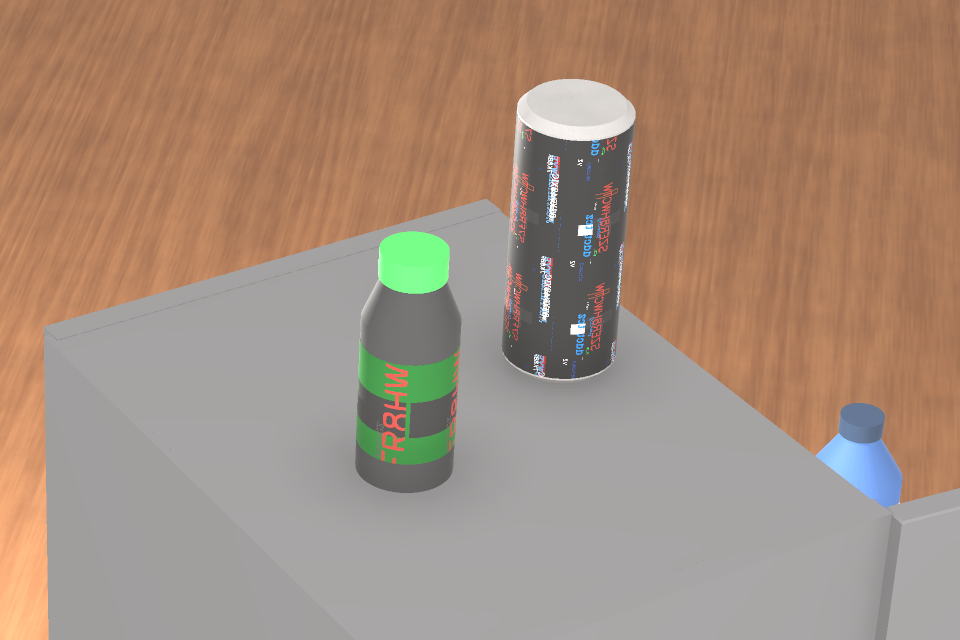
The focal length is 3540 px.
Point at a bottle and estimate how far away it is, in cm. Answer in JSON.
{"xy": [408, 368], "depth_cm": 151.0}
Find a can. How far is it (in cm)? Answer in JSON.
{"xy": [567, 229], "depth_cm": 157.9}
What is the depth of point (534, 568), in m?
1.501
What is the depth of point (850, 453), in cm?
236.2
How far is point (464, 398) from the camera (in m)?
1.611
